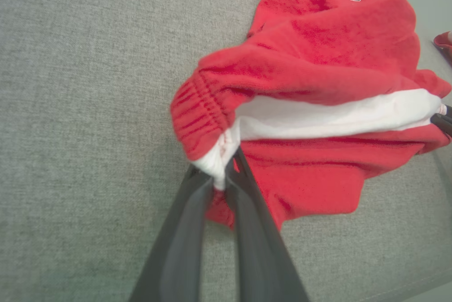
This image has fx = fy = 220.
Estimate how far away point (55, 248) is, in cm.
9.1
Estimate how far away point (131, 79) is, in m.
0.125
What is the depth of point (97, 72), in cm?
11.9
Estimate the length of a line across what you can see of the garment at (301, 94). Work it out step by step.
Actual span ≈ 17.4 cm
Edges: (258, 6), (356, 206)
Span in pixels = sqrt((356 - 258)^2 + (206 - 6)^2) = 223 px
